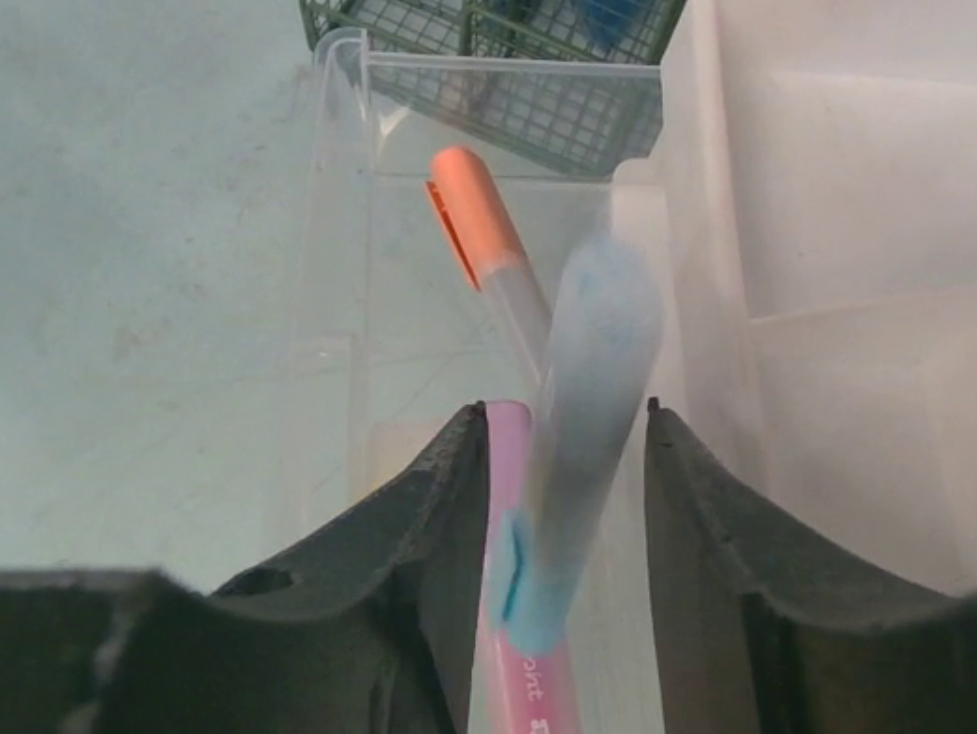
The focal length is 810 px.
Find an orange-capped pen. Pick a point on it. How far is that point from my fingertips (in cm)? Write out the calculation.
Where the fingertips would meet: at (567, 421), depth ≈ 14.9 cm
Orange-capped pen: at (472, 216), depth ≈ 24.6 cm
Forward = object depth − fingertip depth = 24.6 − 14.9 = 9.7 cm
Right of the fingertips ≈ -3.0 cm
Down from the fingertips ≈ -5.1 cm
Total distance = √(forward² + right² + down²) = √(9.7² + (-3.0)² + (-5.1)²) = 11.4 cm
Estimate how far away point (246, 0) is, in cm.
45.5
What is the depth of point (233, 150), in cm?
41.9
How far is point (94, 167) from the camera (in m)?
0.401
